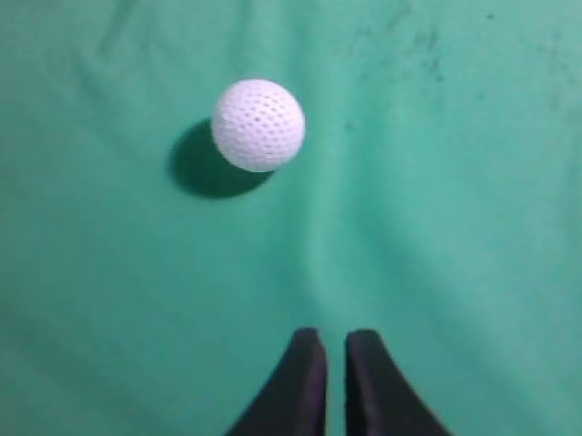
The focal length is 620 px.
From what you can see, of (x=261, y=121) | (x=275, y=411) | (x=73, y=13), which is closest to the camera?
(x=275, y=411)

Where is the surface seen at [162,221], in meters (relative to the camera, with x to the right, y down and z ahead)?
(-0.058, 0.001, 0.290)

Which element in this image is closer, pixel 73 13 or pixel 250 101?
pixel 250 101

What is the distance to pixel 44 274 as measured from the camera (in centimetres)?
28.6

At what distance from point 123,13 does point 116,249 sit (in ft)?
0.387

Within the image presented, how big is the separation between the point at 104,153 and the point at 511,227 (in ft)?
0.628

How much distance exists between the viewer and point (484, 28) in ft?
1.015

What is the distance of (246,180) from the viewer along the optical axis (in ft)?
0.970

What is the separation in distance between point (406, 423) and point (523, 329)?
0.695 ft

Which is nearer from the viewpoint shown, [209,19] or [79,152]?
[79,152]

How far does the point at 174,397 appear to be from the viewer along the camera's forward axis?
0.273 meters

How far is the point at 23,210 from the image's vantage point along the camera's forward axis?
0.293m

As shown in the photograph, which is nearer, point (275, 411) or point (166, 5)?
point (275, 411)

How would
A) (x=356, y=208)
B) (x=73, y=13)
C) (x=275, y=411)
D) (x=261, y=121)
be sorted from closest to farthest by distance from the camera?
(x=275, y=411) → (x=261, y=121) → (x=356, y=208) → (x=73, y=13)

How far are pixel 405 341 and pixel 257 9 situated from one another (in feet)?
0.590

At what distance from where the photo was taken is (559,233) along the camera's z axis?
283 millimetres

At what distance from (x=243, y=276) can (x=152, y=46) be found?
0.398 feet

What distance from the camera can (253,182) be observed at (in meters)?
0.296

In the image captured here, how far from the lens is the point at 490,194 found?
0.951ft

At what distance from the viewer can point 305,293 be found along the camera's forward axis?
28.2 cm

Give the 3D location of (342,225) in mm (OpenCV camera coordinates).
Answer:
(24, 3, 291)

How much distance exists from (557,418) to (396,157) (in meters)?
0.134

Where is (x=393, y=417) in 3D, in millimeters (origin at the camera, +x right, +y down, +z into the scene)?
(14, 27, 84)
